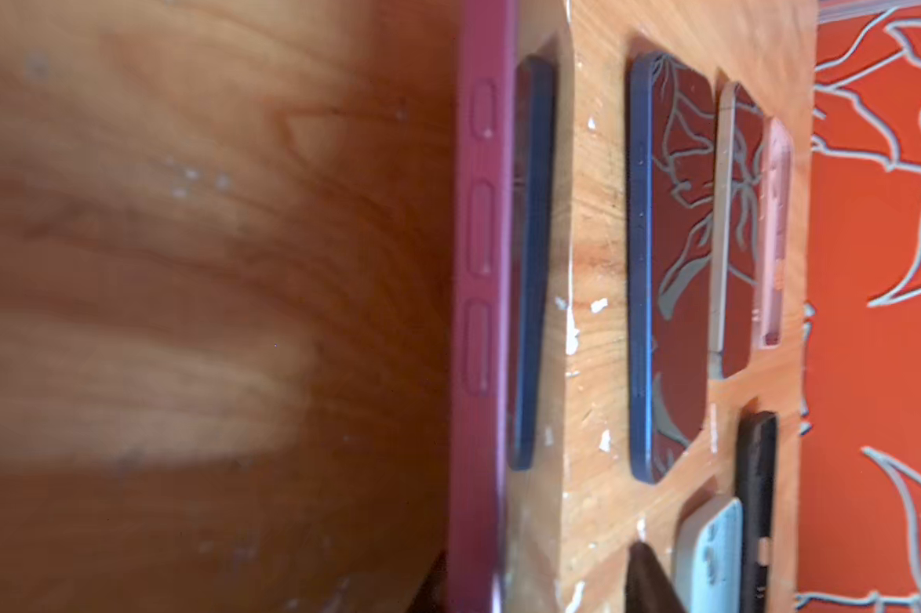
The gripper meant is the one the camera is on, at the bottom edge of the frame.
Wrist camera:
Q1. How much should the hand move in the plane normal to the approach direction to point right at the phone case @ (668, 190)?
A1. right 5.0 centimeters and up 2.7 centimeters

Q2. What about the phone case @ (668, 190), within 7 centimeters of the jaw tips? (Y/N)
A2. N

